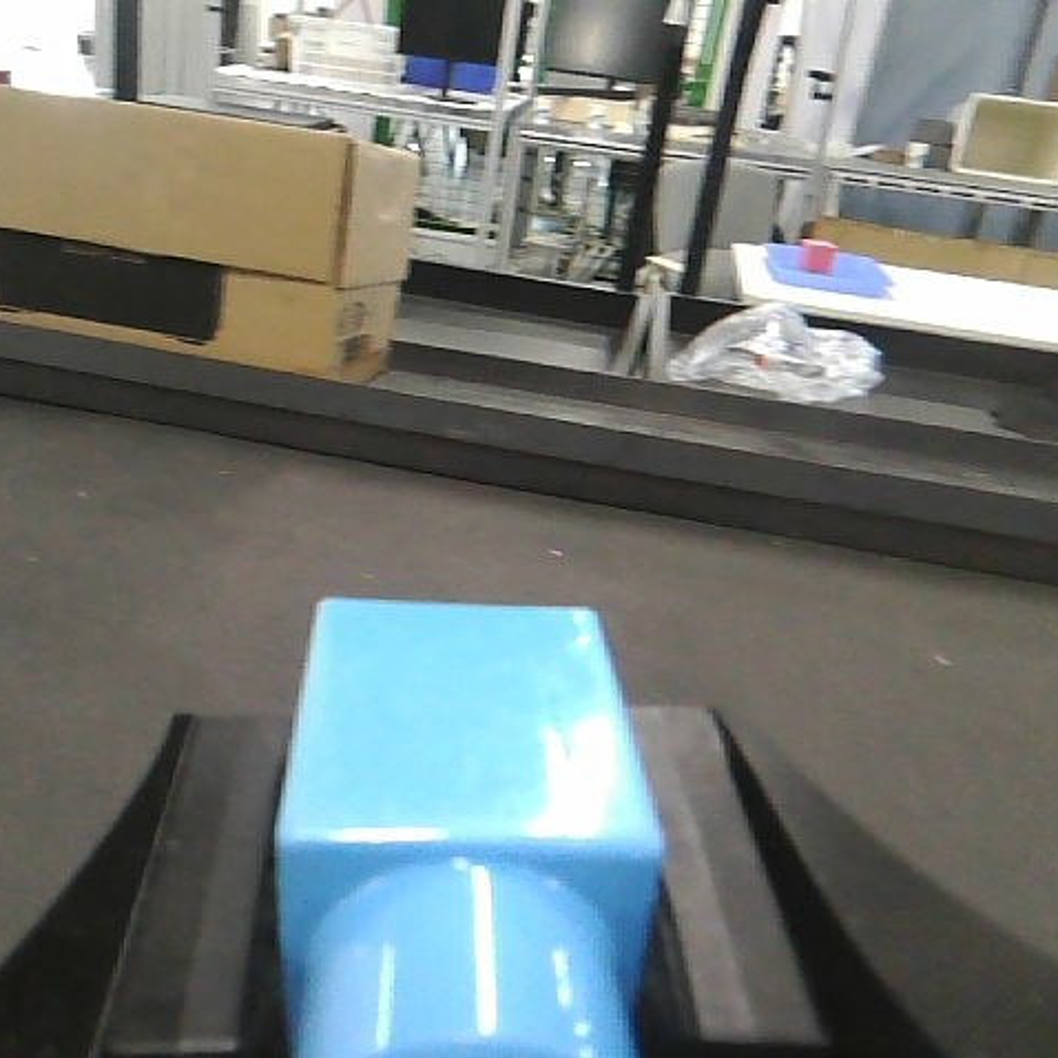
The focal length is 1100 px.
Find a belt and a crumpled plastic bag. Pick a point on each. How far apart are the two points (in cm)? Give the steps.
Belt: at (7, 556), depth: about 80.1 cm
Crumpled plastic bag: at (769, 357), depth: about 160.5 cm
Offset in the image plane: about 82.4 cm
Depth offset = 160.5 - 80.1 = 80.4 cm
Total distance = sqrt(offset in the image plane^2 + depth offset^2) = sqrt(82.4^2 + 80.4^2) = 115.1 cm
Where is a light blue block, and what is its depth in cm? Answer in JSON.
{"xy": [461, 687], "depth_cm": 10.0}
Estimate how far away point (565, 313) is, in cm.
175.3
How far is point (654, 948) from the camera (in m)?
0.084
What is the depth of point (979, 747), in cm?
71.6
